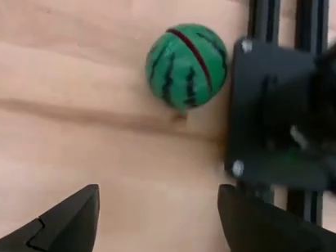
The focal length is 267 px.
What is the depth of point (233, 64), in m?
0.227
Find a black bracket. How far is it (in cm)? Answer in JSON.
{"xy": [279, 123], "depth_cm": 20.7}
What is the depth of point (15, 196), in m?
0.198
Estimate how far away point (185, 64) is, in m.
0.189
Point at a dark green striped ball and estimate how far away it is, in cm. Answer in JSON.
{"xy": [187, 65], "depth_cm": 19.0}
